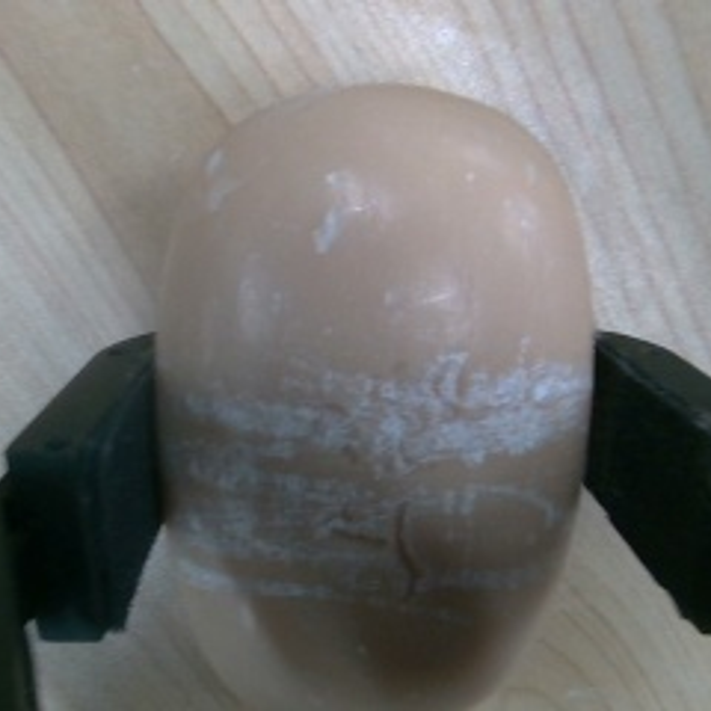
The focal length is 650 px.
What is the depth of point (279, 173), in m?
0.07
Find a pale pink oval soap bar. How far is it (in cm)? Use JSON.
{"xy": [377, 336], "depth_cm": 6.3}
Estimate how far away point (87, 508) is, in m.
0.06
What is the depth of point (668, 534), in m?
0.07
